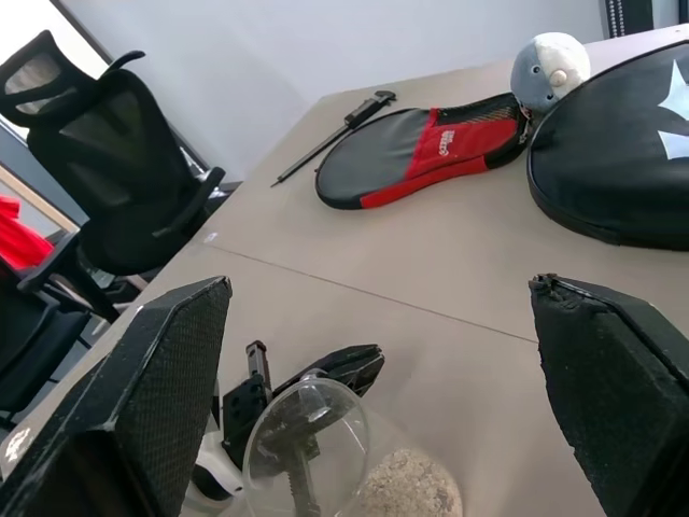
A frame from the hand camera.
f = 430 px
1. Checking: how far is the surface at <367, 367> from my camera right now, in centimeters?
26.5 cm
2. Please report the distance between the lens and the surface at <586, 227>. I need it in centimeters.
32.3 cm
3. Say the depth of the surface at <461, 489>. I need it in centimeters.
24.9 cm
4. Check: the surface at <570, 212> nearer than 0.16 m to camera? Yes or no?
No
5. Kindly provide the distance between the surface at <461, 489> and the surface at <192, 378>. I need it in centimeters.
23.0 cm
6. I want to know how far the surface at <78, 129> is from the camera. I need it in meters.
1.064 m
